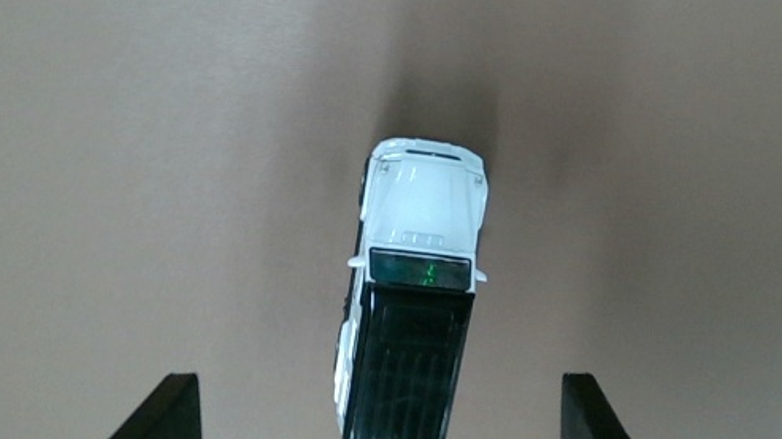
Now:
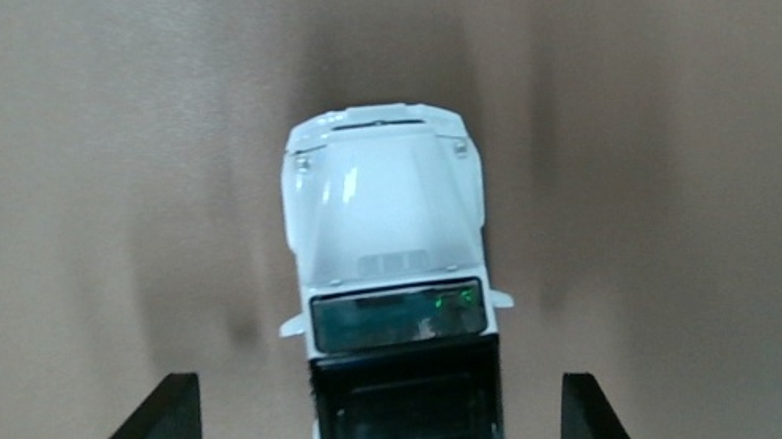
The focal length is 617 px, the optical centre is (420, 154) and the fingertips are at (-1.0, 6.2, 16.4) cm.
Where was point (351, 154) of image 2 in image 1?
[412, 169]
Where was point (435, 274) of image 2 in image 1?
[445, 251]
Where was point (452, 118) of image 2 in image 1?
[478, 160]
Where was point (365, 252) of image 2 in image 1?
[407, 228]
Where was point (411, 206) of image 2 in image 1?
[441, 209]
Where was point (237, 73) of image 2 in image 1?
[350, 100]
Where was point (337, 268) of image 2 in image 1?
[389, 233]
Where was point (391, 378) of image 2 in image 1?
[410, 302]
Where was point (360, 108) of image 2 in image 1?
[424, 141]
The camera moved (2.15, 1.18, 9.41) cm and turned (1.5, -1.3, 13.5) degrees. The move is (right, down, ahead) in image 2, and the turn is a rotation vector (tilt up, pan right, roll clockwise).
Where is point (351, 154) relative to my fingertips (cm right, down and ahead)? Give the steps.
In image 1: (412, 169)
Lens distortion: small
With the camera's turn undone = (412, 169) rotated by (-1.5, 1.3, -13.5) degrees = (431, 185)
Parallax in x = 431 − 351 = 80 px
Pixels from centre = 431 − 420 = 11 px
Depth = (focal length × move right − pixels from centre × move ahead) / parallax = (617 × 2.15 − 11 × 9.41) / 80 = (1326.55 − 103.51) / 80 = 1223.04 / 80 = 15.3 cm
Right of the camera = (x − centre x) × depth / focal length = (351 − 420) × 15.3 / 617 = -1.7 cm
Down from the camera = (y − centre y) × depth / focal length = (154 − 154) × 15.3 / 617 = 0.0 cm
Offset = (right, down, depth) − fingertips = (-1.7, 0.0, 15.3) − (-1.0, 6.2, 16.4) = (-0.7, -6.2, -1.1) cm
Would the fingertips close on that exact spot? no
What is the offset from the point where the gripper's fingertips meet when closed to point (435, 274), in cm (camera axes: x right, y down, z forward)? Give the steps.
In image 1: (445, 251)
Lens distortion: small
With the camera's turn undone = (445, 251) rotated by (-1.5, 1.3, -13.5) degrees = (483, 257)
Parallax in x = 483 − 435 = 48 px
Pixels from centre = 483 − 420 = 63 px
Depth = (focal length × move right − pixels from centre × move ahead) / parallax = (617 × 2.15 − 63 × 9.41) / 48 = (1326.55 − 592.83) / 48 = 733.72 / 48 = 15.3 cm
Right of the camera = (x − centre x) × depth / focal length = (435 − 420) × 15.3 / 617 = 0.4 cm
Down from the camera = (y − centre y) × depth / focal length = (274 − 154) × 15.3 / 617 = 3.0 cm
Offset = (right, down, depth) − fingertips = (0.4, 3.0, 15.3) − (-1.0, 6.2, 16.4) = (1.4, -3.2, -1.1) cm
Would the fingertips close on that exact spot? no
